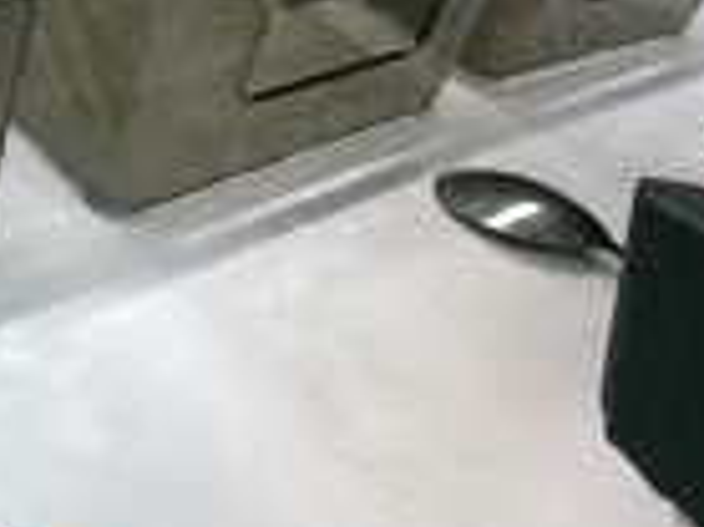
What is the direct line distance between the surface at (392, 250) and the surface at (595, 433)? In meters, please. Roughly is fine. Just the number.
0.07

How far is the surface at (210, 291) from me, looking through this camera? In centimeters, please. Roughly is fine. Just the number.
29

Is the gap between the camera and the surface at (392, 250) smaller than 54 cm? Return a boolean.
true

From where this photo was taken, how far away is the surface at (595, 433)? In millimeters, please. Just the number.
299

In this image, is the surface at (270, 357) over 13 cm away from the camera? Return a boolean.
true

